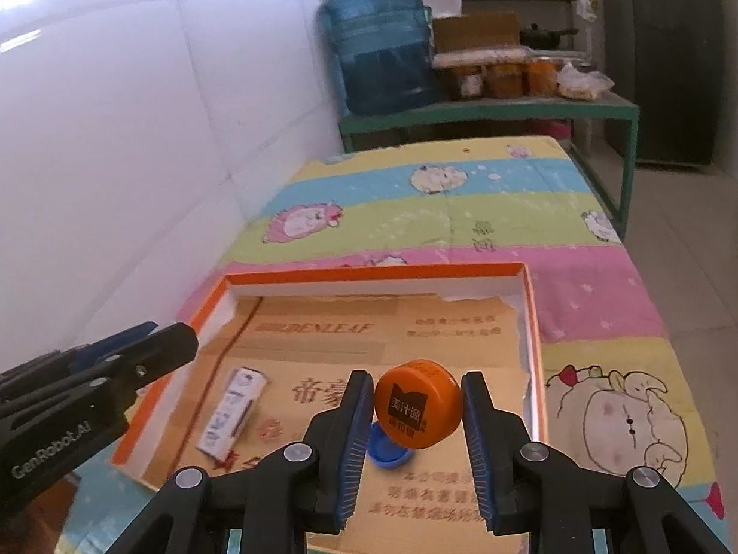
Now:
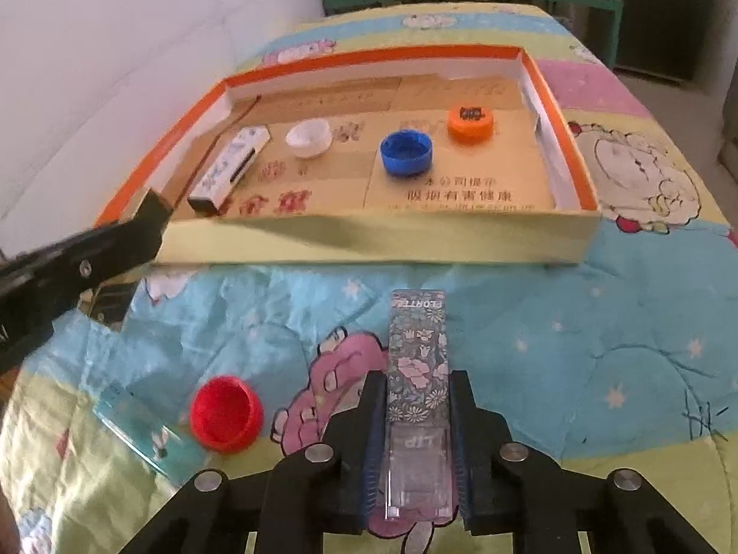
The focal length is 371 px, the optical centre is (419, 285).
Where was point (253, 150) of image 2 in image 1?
[251, 401]
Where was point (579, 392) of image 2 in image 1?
out of view
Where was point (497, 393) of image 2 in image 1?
out of view
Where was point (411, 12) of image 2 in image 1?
[421, 159]
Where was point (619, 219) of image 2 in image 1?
hidden
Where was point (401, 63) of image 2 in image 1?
[397, 281]
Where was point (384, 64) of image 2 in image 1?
[380, 282]
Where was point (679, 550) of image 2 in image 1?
on the gripper
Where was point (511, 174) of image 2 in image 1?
hidden
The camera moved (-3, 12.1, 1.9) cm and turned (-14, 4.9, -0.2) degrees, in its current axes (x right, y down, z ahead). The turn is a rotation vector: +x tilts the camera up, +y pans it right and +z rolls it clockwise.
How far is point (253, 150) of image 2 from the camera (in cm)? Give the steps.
Match in image 1: (251, 401)
Lens distortion: too large to triangulate
Depth by eye ≈ 23.2 cm
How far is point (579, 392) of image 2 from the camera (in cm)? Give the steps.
Match in image 1: out of view, so can't triangulate
Depth by eye ≈ 12.9 cm
